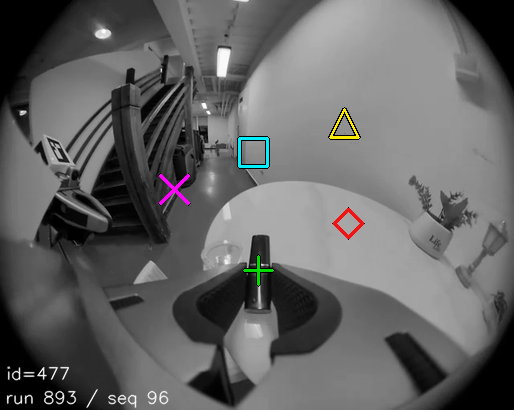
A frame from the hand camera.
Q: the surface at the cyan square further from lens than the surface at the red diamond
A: yes
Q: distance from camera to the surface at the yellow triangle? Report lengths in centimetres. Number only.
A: 48.5
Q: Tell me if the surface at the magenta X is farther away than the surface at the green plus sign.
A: yes
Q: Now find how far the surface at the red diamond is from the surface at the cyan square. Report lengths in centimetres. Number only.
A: 211.5
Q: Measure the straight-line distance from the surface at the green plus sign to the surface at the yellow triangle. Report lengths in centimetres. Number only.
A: 76.2
